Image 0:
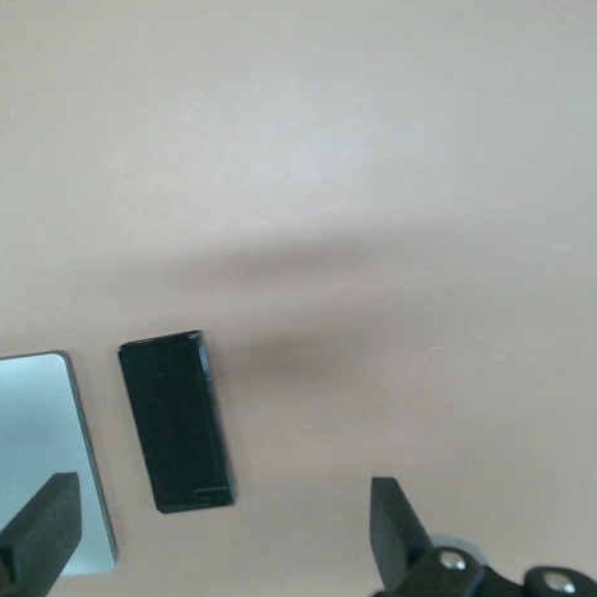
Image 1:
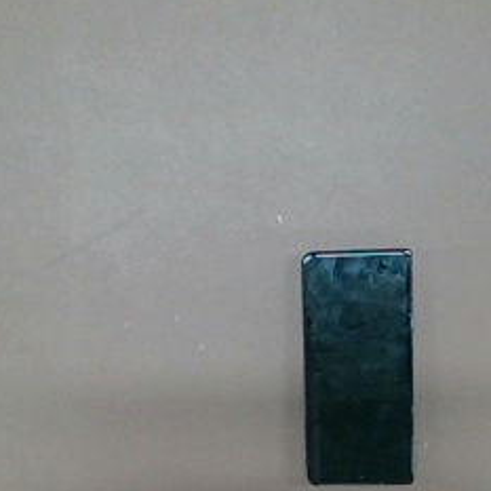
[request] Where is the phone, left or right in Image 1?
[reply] right
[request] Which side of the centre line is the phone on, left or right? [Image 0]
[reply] left
